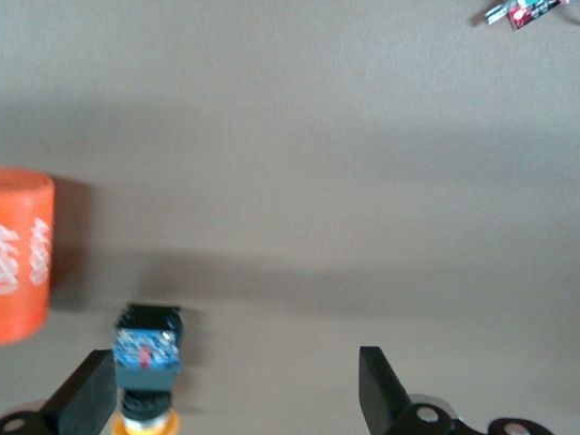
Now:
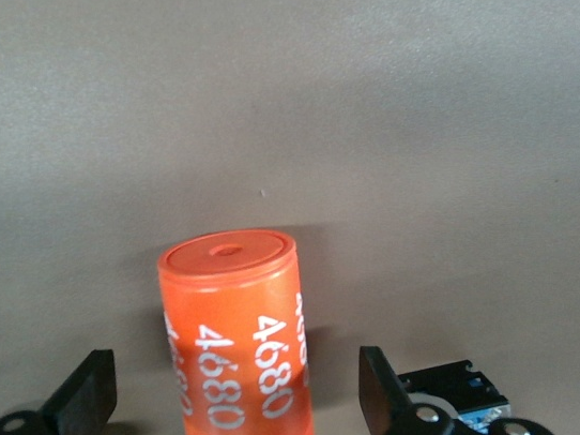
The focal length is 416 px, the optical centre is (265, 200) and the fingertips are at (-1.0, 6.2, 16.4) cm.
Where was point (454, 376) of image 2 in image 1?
[159, 311]
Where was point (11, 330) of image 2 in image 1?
out of view
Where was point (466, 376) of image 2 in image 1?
[166, 313]
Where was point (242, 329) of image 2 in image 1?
out of view
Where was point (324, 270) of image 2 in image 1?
[87, 215]
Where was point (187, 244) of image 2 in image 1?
out of view
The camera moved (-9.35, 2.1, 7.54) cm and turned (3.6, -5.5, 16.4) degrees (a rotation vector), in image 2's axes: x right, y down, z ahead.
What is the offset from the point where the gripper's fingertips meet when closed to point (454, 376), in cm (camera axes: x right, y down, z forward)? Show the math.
Match in image 1: (159, 311)
Lens distortion: small
Without the rotation = (159, 311) rotated by (-3.6, 5.5, -16.4) degrees = (238, 357)
Parallax in x = 238 - 454 = -216 px
Pixels from centre = 238 - 265 = -27 px
Depth = (focal length · move right - pixels from centre · move ahead) / parallax = (416 · (-9.35) - (-27) · 7.54) / (-216) = (-3889.6 - (-203.58)) / (-216) = -3686.02 / (-216) = 17.1 cm
Right of the camera = (x - centre x) · depth / focal length = (454 - 265) · 17.1 / 416 = 7.8 cm
Down from the camera = (y - centre y) · depth / focal length = (376 - 200) · 17.1 / 416 = 7.2 cm
Offset = (right, down, depth) - fingertips = (7.8, 7.2, 17.1) - (-1.0, 6.2, 16.4) = (8.8, 1.0, 0.7) cm
If I closed now, would that point be between the fingertips? no
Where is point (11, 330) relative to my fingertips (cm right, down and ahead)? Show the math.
Match in image 1: out of view, so can't triangulate
Estimated depth ≈ 16.4 cm
Right of the camera = (x - centre x) · depth / focal length = (11 - 265) · 16.4 / 416 = -10.0 cm
Down from the camera = (y - centre y) · depth / focal length = (330 - 200) · 16.4 / 416 = 5.1 cm
Offset = (right, down, depth) - fingertips = (-10.0, 5.1, 16.4) - (-1.0, 6.2, 16.4) = (-9.0, -1.1, 0.0) cm
If I closed now, would that point be between the fingertips? no
